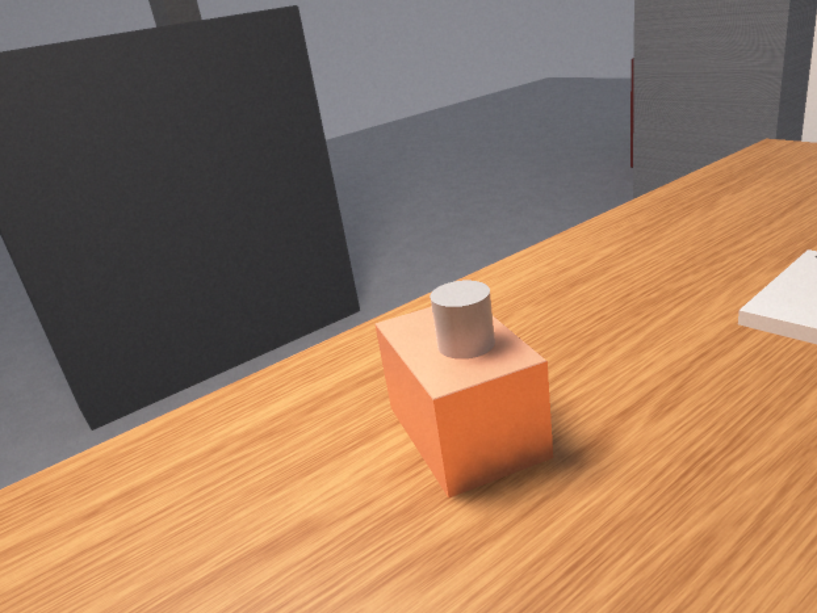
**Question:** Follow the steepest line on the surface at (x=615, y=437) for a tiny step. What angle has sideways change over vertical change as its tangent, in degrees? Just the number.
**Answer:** 90

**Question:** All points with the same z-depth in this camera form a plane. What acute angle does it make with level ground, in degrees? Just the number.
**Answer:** 64

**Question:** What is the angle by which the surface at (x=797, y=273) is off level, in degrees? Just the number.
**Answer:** 0

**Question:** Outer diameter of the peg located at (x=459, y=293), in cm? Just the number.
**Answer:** 3.1

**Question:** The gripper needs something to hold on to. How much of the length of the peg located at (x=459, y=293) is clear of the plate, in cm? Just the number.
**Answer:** 3.0

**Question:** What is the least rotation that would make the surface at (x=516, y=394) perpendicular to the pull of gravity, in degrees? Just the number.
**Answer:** 90

